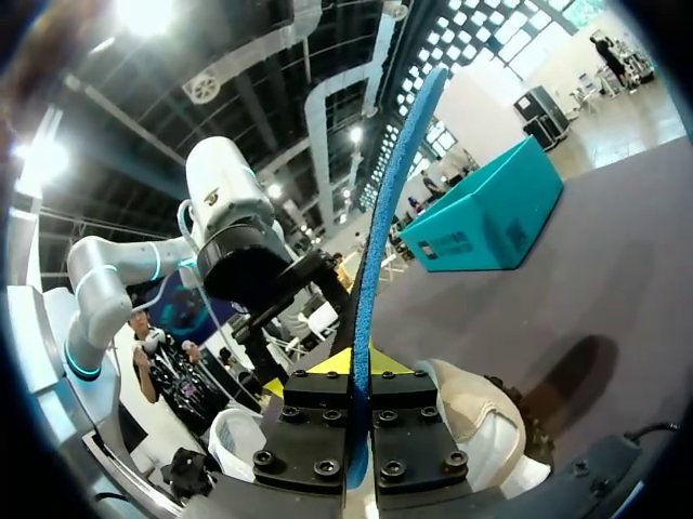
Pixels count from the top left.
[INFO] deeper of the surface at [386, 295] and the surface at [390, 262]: The surface at [390, 262]
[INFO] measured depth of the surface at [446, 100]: 4.5 m
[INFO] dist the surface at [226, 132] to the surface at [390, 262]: 5.1 m
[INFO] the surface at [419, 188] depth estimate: 6.9 m
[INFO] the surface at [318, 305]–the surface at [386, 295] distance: 1.8 m
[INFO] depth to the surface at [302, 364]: 0.7 m
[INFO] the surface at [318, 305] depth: 2.5 m
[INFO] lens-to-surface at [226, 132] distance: 4.3 m
